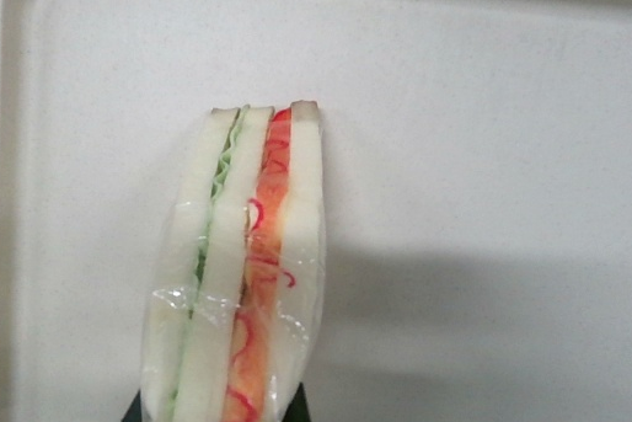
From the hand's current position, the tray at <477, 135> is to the right.
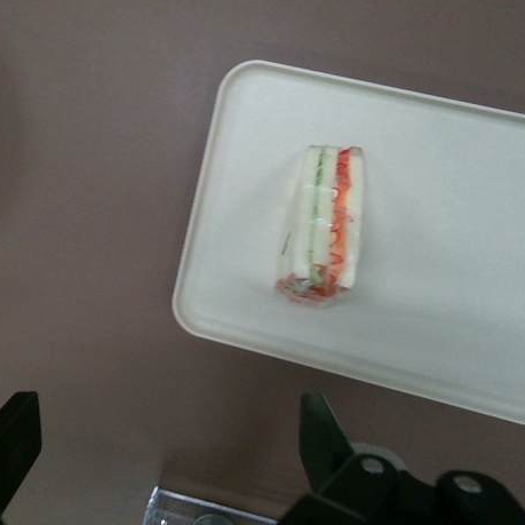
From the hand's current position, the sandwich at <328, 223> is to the right.
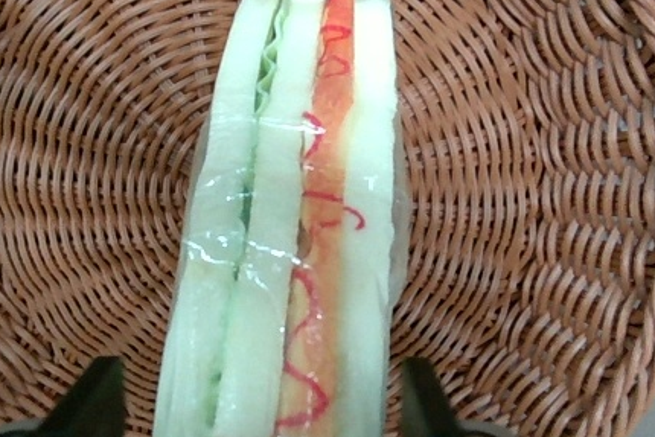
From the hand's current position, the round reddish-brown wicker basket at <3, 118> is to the left.
